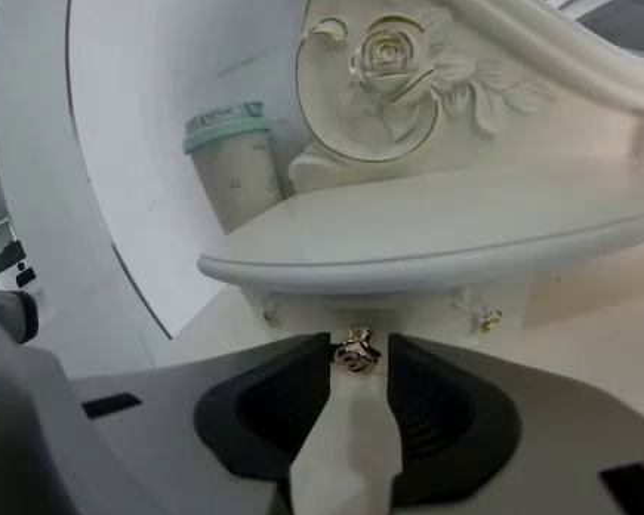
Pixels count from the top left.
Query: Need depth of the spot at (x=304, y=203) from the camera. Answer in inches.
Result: Roughly 6.6in.
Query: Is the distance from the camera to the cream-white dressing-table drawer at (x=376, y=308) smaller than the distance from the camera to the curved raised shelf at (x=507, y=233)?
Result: No.
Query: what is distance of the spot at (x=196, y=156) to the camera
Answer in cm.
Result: Roughly 18.9cm.
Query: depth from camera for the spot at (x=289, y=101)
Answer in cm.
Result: Roughly 20.6cm.
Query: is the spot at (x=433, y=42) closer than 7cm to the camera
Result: No.
